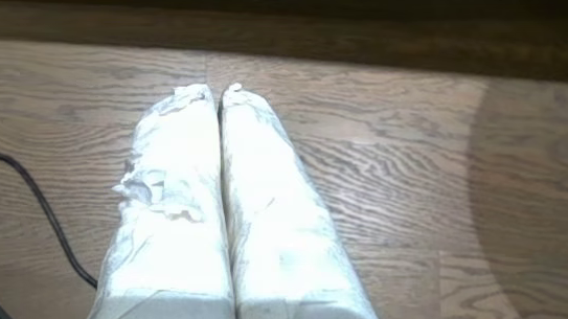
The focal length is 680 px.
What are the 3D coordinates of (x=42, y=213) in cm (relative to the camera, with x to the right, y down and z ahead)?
(-30.4, 6.9, 80.4)

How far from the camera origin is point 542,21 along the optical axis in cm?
98.5

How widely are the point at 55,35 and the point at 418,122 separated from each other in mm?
493

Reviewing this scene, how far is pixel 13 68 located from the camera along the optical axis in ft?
2.75

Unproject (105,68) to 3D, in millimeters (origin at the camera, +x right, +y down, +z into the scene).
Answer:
(-238, -120, 859)

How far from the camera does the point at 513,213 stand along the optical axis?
0.92 metres

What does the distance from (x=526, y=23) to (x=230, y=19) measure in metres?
0.40

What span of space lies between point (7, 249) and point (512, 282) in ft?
2.06

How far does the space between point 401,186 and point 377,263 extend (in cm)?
10.4

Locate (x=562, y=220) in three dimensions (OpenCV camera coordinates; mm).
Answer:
(344, 77, 929)

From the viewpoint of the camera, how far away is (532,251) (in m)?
0.91

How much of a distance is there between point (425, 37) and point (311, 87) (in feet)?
0.57

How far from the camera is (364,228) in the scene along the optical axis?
0.87 metres

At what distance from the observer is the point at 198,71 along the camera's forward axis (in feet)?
2.88

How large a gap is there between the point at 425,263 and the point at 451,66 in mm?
266

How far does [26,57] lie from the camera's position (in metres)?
0.84

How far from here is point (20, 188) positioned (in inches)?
31.69

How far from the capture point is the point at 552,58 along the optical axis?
3.201 feet
